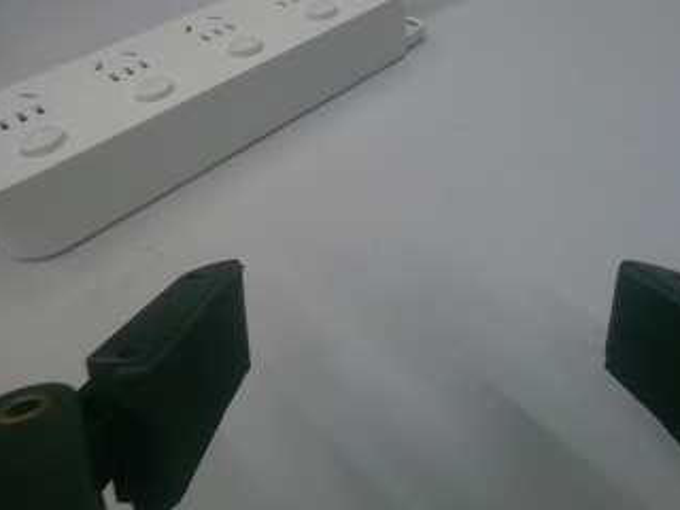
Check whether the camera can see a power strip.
Yes
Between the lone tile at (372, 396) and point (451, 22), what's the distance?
Lone tile not visible
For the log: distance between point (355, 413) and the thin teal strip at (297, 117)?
Thin teal strip not found
